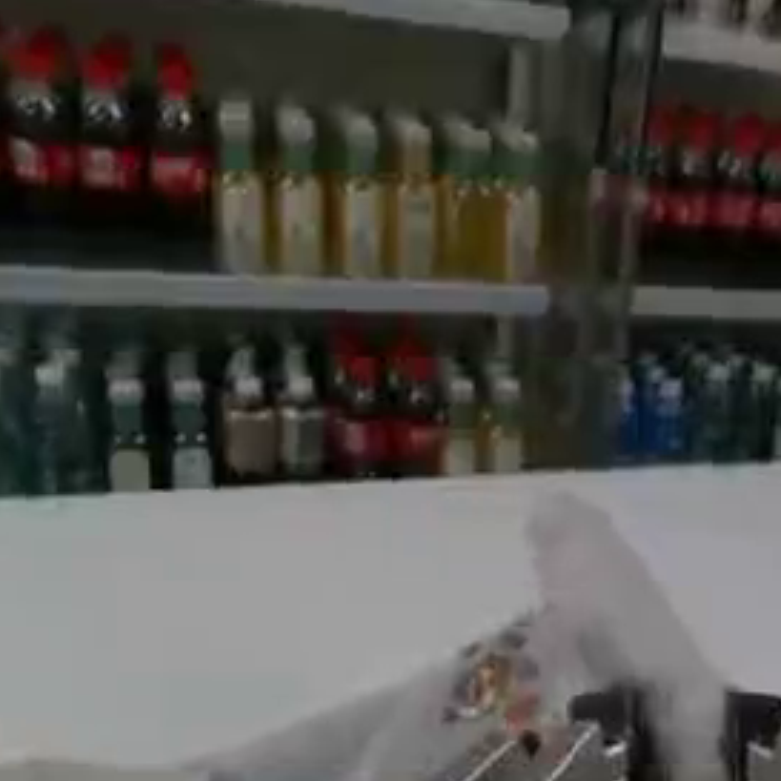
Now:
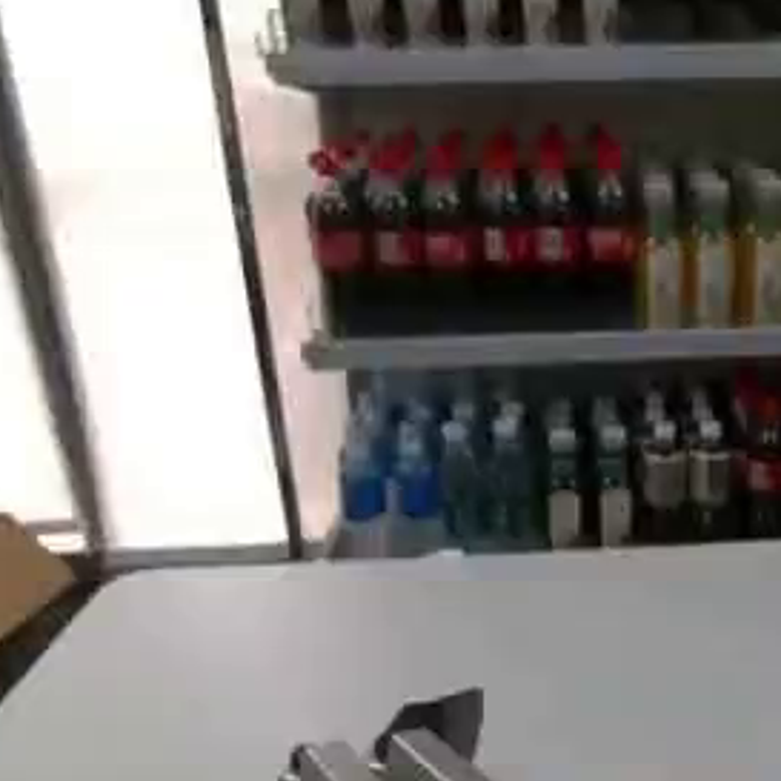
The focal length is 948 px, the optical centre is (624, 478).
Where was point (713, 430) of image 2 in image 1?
[305, 387]
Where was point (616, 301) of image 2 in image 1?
[185, 240]
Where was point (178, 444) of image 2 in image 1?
out of view
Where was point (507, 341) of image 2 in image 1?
[47, 276]
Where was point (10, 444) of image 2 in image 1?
out of view
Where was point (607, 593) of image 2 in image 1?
[31, 551]
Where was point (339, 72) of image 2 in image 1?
out of view
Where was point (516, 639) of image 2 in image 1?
out of view
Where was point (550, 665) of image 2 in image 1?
out of view
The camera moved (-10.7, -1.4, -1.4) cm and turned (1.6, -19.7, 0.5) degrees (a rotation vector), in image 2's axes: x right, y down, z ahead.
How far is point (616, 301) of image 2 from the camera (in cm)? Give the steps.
Match in image 1: (185, 240)
Lens distortion: small
With the camera's turn undone = (185, 240) rotated by (-1.6, 19.7, -0.5) degrees = (538, 290)
Parallax in x = 538 - 616 = -78 px
Pixels from centre = 538 - 624 = -86 px
Depth = (focal length * move right - pixels from centre * move ahead) / parallax = (948 * (-10.7) - (-86) * (-1.4)) / (-78) = (-10143.6 - 120.4) / (-78) = -10264 / (-78) = 131.6 cm
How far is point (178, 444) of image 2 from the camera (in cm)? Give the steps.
Match in image 1: out of view, so can't triangulate
Estimated depth ≈ 197.6 cm
